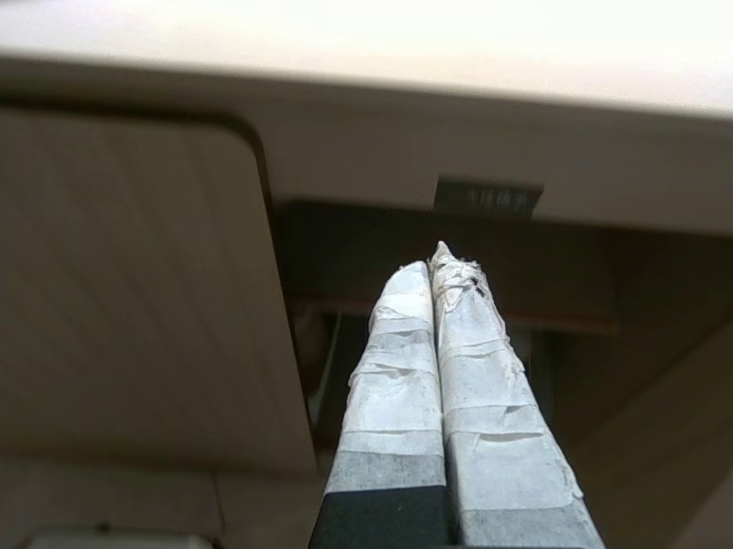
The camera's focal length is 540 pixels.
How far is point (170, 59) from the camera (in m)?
0.273
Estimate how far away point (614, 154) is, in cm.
31.5
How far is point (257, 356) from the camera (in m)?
0.579
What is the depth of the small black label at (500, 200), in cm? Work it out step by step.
True span ~ 6.9 cm
Edge pixels: (435, 194), (537, 204)
Apparent span = sqrt((537 - 435)**2 + (204 - 194)**2) = 102 px
Depth = focal length * true span / apparent span = 540 * 6.9 / 102 = 36.5 cm
